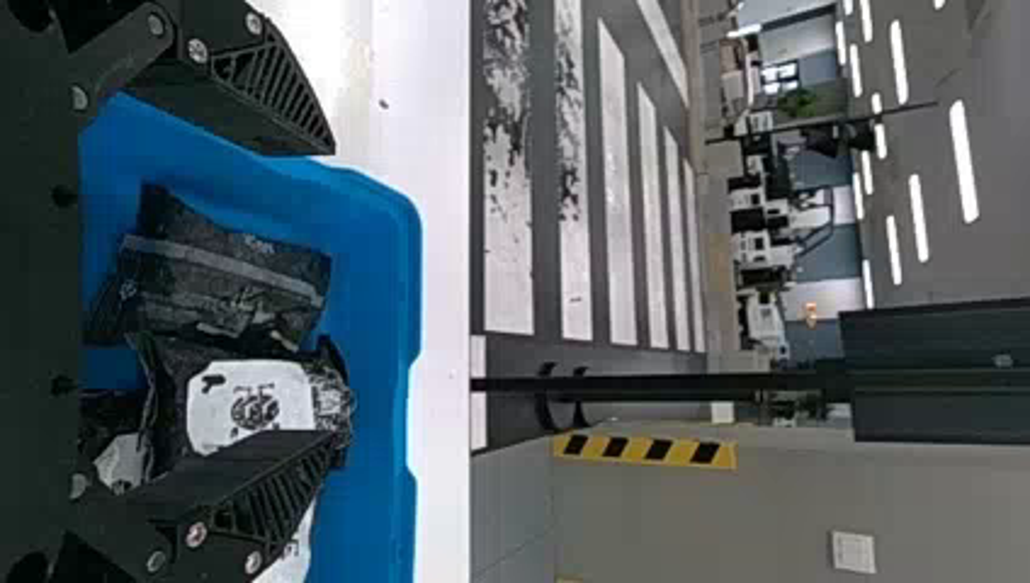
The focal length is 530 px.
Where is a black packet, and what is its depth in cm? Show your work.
Position in the image: (210, 282)
Edges: (116, 261), (305, 339)
Span in pixels = sqrt((305 - 116)^2 + (339 - 261)^2) = 204 px
True span: about 11.5 cm
Depth = focal length * true span / span in pixels = 530 * 11.5 / 204 = 29.9 cm
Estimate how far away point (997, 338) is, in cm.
123.5
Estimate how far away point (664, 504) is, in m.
2.167
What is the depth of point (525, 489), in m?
2.195
